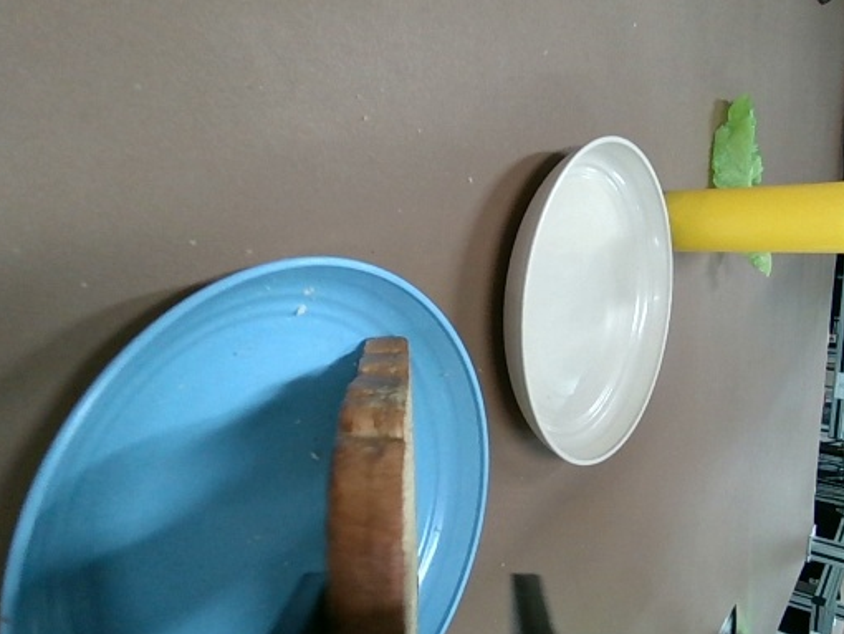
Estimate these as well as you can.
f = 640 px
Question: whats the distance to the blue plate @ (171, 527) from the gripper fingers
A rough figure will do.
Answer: 9 centimeters

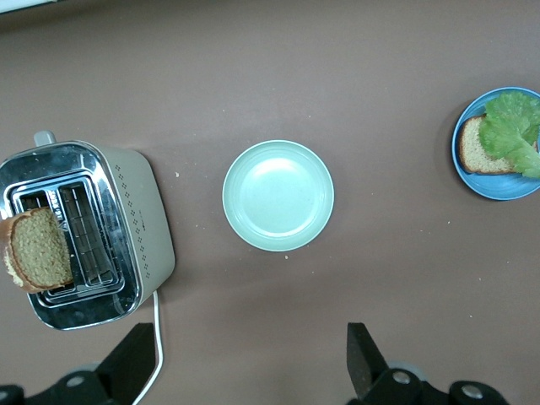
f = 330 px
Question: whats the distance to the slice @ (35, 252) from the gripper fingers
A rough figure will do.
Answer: 38 centimeters

